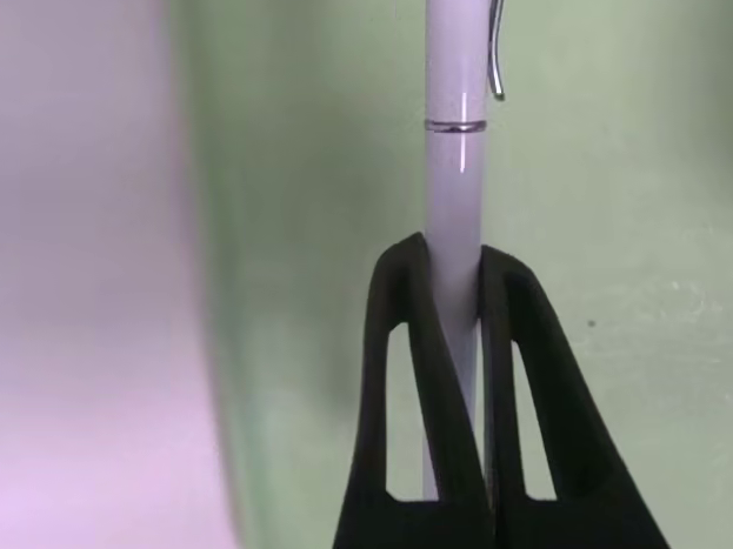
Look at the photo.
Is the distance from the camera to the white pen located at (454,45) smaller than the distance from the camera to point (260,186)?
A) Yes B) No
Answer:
A
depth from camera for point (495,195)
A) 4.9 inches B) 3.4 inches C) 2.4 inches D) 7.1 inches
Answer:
D
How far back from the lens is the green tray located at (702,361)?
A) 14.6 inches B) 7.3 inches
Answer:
B
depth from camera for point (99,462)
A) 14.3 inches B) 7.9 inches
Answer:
B
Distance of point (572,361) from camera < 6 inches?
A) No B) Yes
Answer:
B
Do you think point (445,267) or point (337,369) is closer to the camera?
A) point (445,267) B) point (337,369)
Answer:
A
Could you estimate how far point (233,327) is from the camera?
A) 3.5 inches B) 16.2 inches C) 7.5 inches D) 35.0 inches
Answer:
C
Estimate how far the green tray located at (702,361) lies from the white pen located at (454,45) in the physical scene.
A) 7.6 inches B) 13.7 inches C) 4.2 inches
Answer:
C
